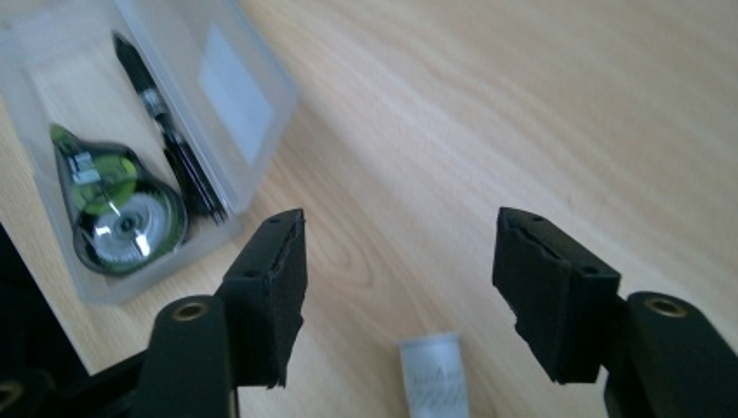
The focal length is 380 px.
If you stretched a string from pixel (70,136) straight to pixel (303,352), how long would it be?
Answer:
Somewhere around 16.2 cm.
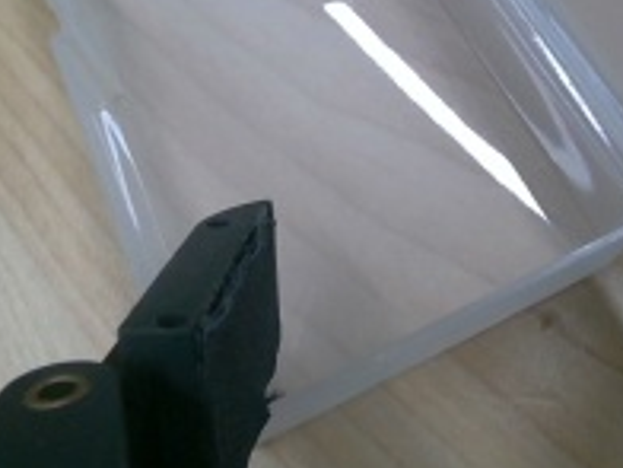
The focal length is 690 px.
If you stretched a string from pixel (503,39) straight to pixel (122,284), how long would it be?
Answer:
Somewhere around 8.4 cm.
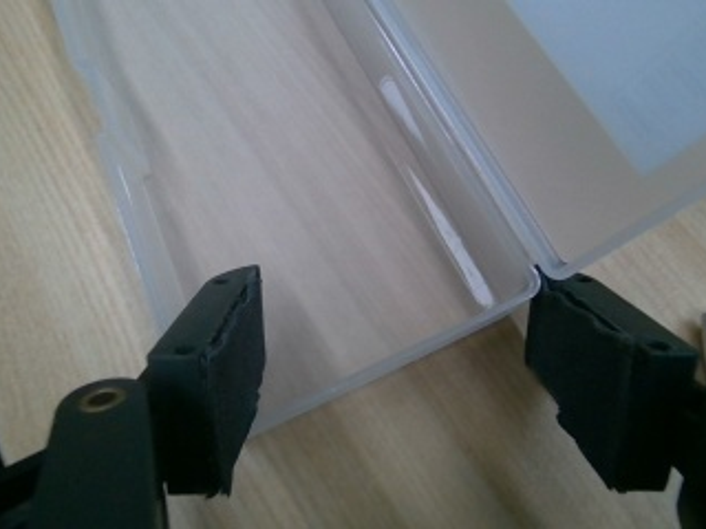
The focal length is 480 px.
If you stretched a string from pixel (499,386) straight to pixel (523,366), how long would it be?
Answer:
Somewhere around 0.7 cm.
